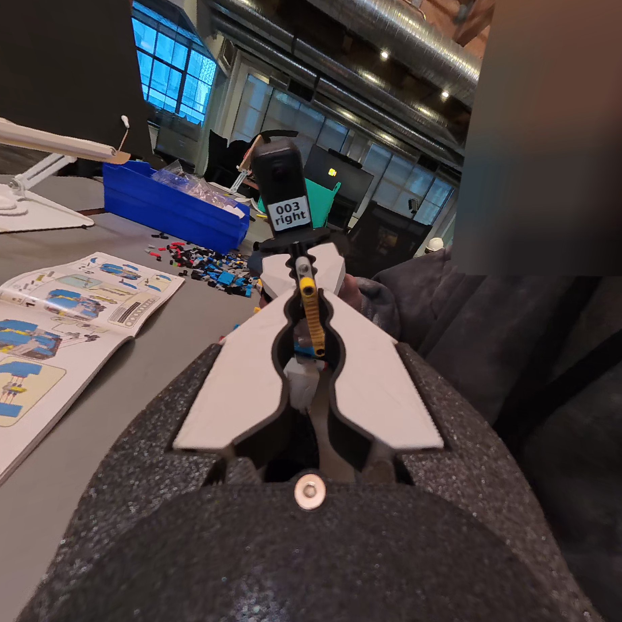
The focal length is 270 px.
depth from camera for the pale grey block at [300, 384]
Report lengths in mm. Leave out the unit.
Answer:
181
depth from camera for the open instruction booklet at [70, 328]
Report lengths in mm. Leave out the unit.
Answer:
253
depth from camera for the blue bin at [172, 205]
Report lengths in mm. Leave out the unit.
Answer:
592
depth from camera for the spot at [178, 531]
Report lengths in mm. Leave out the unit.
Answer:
46
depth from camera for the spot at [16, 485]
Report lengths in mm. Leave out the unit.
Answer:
159
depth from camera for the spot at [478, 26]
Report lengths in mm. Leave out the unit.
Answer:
2887
